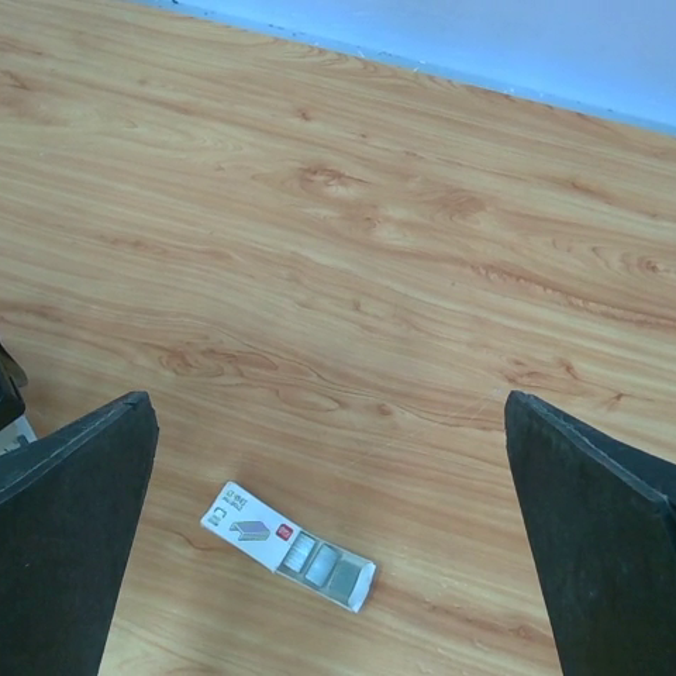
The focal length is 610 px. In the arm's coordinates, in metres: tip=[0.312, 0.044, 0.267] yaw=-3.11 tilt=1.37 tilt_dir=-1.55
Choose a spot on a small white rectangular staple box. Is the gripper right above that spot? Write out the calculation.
Small white rectangular staple box: at (285, 544)
Where the gripper would land: (297, 554)
Offset right in the picture ≈ -0.008 m
Offset up in the picture ≈ 0.006 m
Picture right, in the arm's axes = (cos(yaw), sin(yaw)) = (cos(-3.11), sin(-3.11)) = (-1.000, -0.032)
Picture up, in the arm's axes = (-sin(yaw), cos(yaw)) = (0.032, -1.000)
Move = offset right × picture right + offset up × picture up = -0.008 × (-1.000, -0.032) + 0.006 × (0.032, -1.000) = (0.008, -0.006) m
Target = tip + move = (0.312, 0.044) + (0.008, -0.006) = (0.320, 0.038) m
Length of the move = √(0.008² + (-0.006)²) = 0.010 m
Lined up (within 0.02 m)? 0.010 < 0.02, so yes
